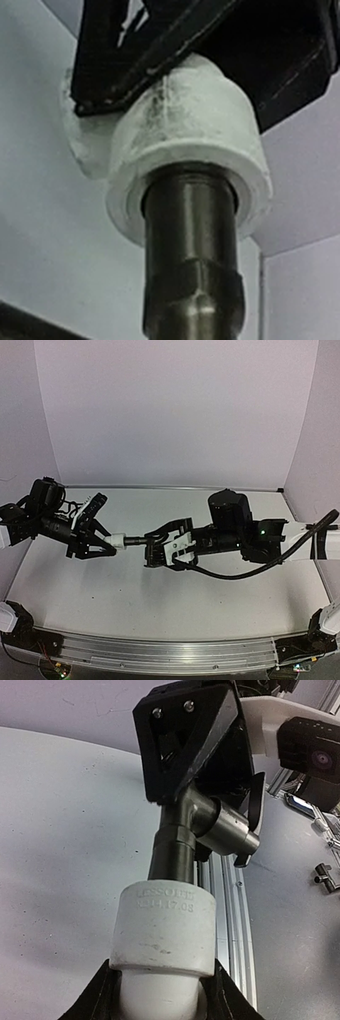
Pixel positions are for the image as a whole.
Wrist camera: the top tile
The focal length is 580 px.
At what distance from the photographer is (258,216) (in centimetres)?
13.5

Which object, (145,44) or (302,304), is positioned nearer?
(145,44)

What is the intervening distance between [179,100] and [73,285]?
388mm

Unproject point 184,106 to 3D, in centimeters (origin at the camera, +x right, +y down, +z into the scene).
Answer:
(0.3, -1.4, 12.8)

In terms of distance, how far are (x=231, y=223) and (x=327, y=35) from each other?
0.098m

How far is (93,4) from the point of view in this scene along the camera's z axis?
15.7cm

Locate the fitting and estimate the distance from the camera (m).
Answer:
[194, 145], 0.121 m

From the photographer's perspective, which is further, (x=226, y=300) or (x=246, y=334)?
(x=246, y=334)

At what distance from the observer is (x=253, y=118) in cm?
14.0

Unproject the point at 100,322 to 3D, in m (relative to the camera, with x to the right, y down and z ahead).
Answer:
(-0.060, 0.137, 0.505)

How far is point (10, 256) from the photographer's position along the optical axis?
43.9cm

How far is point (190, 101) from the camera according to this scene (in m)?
0.130

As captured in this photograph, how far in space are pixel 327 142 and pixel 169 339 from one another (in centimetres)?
69.2

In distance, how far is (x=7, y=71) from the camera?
51.4 centimetres

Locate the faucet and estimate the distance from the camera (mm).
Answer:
(194,285), 105 mm

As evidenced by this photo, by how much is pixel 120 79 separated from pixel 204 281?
5.5 cm

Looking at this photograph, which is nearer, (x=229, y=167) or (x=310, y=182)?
(x=229, y=167)

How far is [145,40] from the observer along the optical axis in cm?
14.0

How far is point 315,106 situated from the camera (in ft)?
2.343
